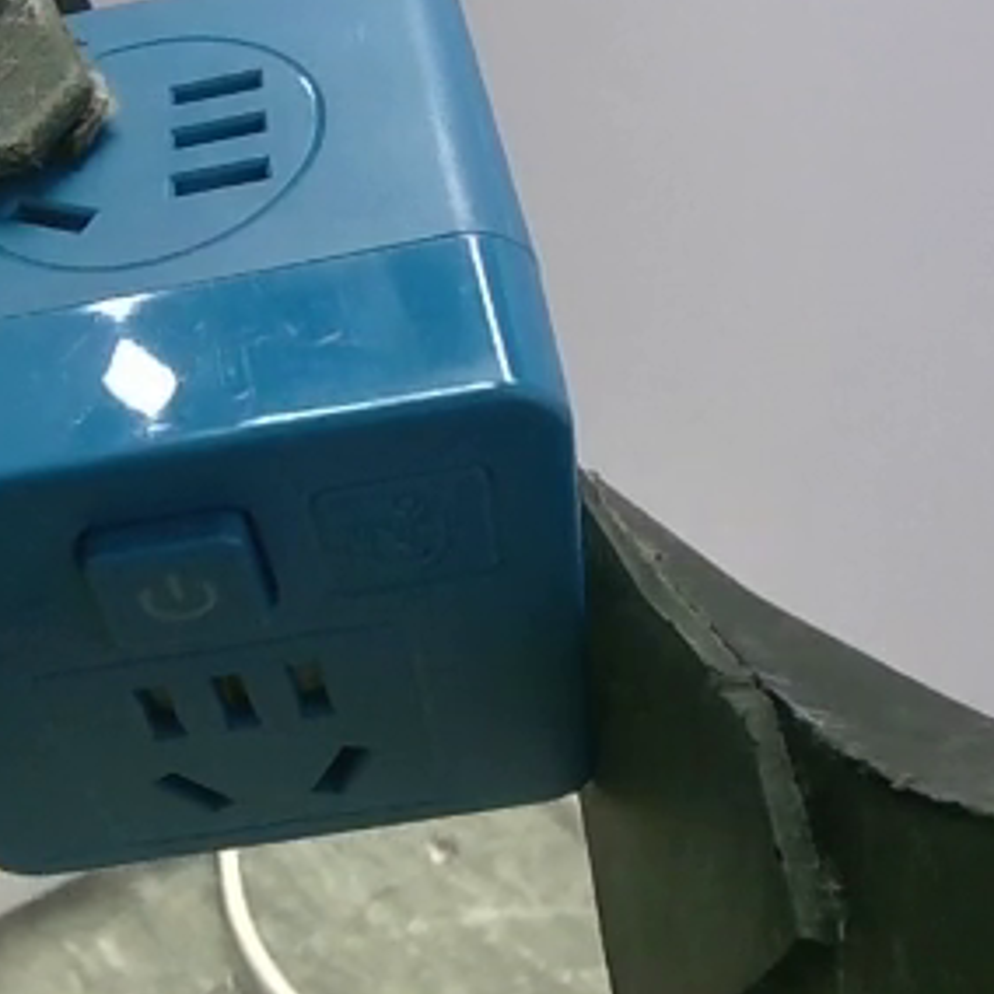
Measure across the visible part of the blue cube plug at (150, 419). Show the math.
Actual size ≈ 7.9 cm
Edge pixels: (88, 16), (217, 846)
Size in the image = √((217 - 88)² + (846 - 16)²) = 840 px
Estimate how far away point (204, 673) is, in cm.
11.0
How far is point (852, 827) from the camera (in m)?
0.065
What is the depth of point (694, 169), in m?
0.714
